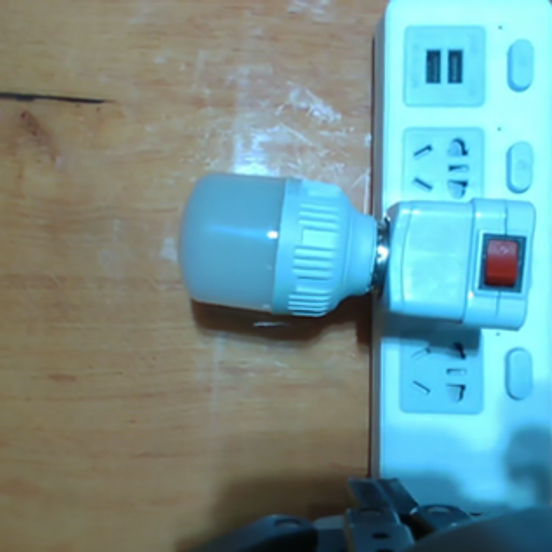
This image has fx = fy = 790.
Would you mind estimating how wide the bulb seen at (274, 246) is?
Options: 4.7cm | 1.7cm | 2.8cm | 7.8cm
4.7cm
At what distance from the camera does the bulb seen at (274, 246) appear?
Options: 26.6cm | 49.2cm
26.6cm
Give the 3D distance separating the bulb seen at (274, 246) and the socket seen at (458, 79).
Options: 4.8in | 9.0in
4.8in
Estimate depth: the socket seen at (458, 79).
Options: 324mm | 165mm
324mm
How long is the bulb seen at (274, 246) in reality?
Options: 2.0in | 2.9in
2.9in
